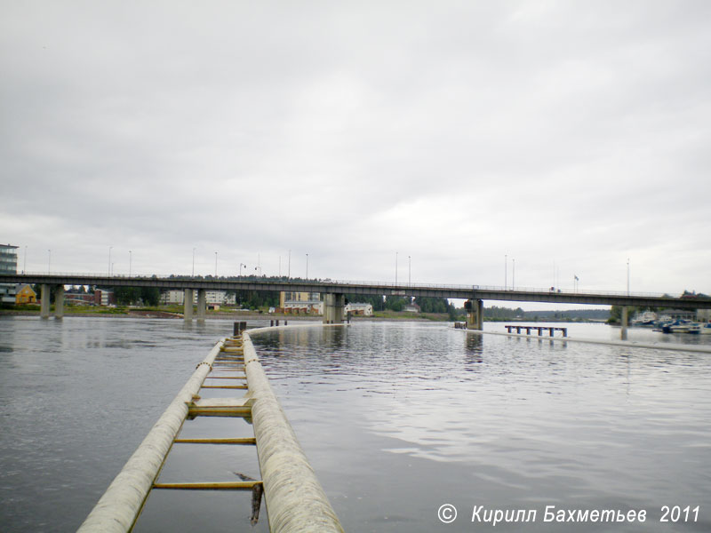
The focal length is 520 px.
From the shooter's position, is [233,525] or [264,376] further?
[264,376]

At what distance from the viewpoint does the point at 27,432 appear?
45.4 feet

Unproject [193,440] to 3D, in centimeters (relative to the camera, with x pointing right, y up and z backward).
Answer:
(-378, -405, -1220)

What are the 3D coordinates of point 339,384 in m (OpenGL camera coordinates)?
(-0.70, -5.30, -23.56)

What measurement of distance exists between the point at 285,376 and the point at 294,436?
15.4 m

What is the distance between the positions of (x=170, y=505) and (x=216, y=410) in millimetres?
6709

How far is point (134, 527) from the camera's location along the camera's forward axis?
7930mm

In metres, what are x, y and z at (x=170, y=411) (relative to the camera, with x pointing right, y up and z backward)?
(-4.79, -3.76, -13.54)

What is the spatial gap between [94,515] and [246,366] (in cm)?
2026

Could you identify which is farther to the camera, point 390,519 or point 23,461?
point 23,461

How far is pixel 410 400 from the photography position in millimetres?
19562

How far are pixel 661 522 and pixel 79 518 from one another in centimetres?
919

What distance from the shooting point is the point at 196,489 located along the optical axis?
30.0ft

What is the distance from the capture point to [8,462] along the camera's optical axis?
11156 millimetres

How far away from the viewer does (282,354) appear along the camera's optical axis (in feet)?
130

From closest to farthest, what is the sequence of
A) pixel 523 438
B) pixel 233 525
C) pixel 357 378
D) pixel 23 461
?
1. pixel 233 525
2. pixel 23 461
3. pixel 523 438
4. pixel 357 378

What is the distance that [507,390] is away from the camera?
23.0 metres

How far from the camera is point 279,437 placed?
1017 centimetres

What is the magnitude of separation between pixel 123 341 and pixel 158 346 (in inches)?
311

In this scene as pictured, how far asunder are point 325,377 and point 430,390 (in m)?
6.07

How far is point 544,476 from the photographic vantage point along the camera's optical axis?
10359 mm

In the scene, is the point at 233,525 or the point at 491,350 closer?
the point at 233,525

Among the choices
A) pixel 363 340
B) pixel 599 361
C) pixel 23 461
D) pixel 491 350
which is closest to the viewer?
pixel 23 461
